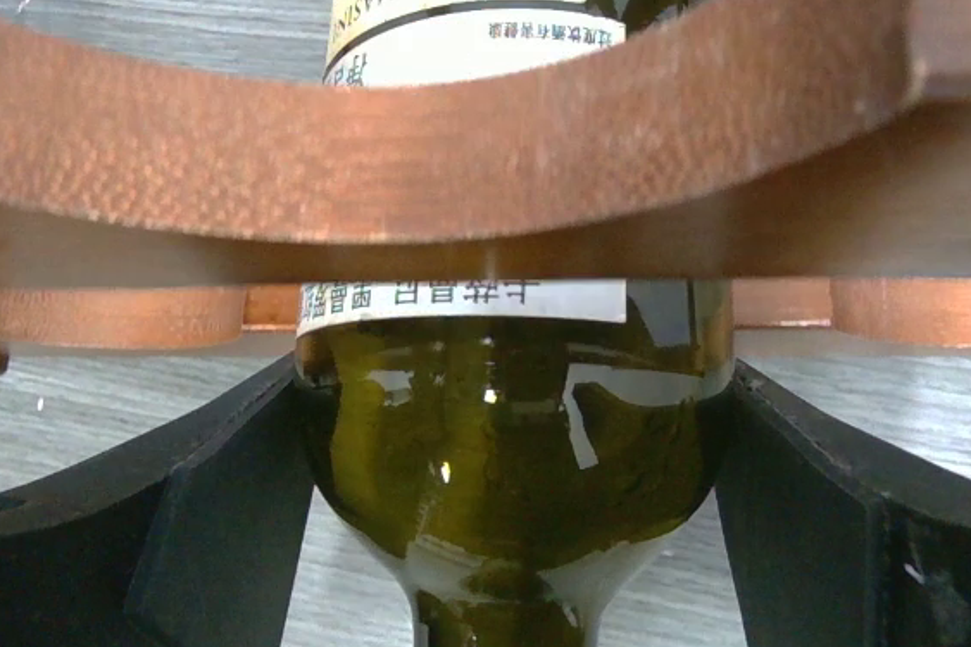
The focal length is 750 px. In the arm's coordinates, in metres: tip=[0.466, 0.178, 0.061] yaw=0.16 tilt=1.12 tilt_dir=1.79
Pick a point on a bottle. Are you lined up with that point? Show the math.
Bottle: at (518, 444)
Going straight down, the gripper lands at: (512, 372)
Gap right in the picture: about 0.008 m
Gap up in the picture: about -0.015 m
Picture right, in the arm's axes = (cos(yaw), sin(yaw)) = (cos(0.16), sin(0.16)) = (0.987, 0.159)
Picture up, in the arm's axes = (-sin(yaw), cos(yaw)) = (-0.159, 0.987)
Move = gap right * picture right + gap up * picture up = 0.008 * (0.987, 0.159) + (-0.015) * (-0.159, 0.987) = (0.010, -0.014) m
Target = tip + move = (0.466, 0.178) + (0.010, -0.014) = (0.476, 0.164) m
Distance to move = sqrt(0.010^2 + (-0.014)^2) = 0.017 m
Lined up (within 0.02 m)? 0.017 < 0.02, so yes
